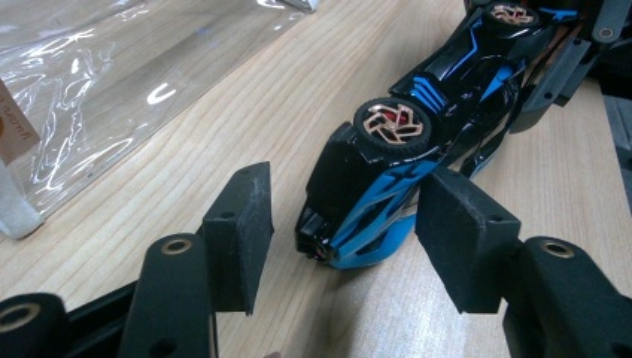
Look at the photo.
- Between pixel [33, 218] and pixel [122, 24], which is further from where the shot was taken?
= pixel [122, 24]
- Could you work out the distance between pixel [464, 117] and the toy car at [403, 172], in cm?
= 4.0
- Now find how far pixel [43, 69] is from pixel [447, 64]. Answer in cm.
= 21.4
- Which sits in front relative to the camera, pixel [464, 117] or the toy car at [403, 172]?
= toy car at [403, 172]
